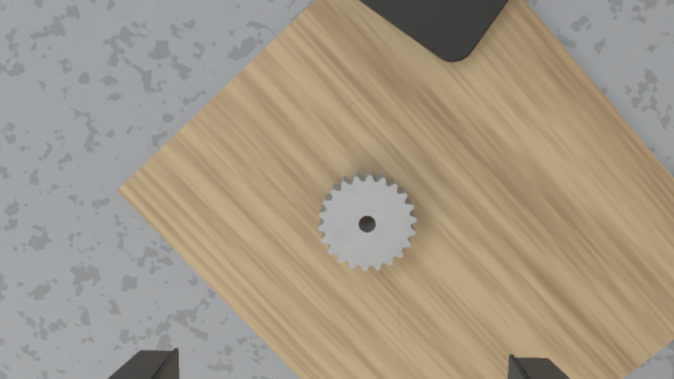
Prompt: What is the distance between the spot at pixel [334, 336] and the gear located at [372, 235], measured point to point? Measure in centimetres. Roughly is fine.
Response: 7 cm

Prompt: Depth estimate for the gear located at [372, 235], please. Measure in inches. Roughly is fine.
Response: 12 in

